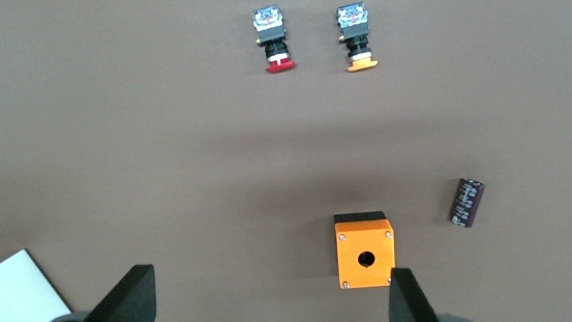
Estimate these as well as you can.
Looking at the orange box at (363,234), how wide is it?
0.071 meters.
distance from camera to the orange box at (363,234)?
0.507 meters.
